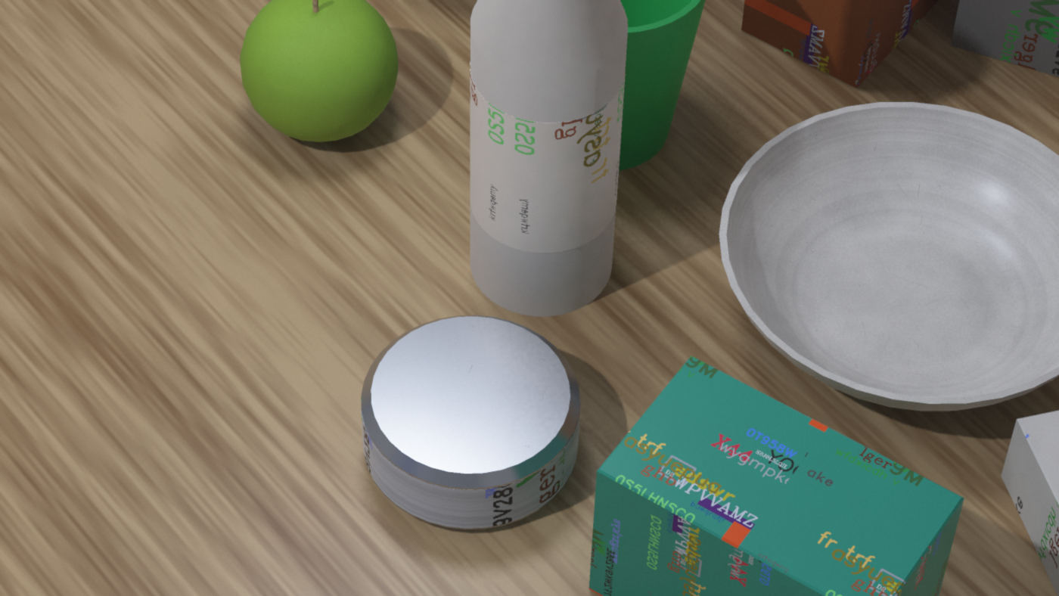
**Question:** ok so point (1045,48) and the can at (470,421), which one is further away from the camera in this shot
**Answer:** Point (1045,48)

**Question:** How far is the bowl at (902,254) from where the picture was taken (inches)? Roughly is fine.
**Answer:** 42 inches

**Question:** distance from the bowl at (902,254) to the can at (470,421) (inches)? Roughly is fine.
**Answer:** 9 inches

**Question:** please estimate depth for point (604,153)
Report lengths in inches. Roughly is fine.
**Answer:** 39 inches

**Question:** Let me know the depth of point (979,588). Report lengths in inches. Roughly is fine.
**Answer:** 38 inches

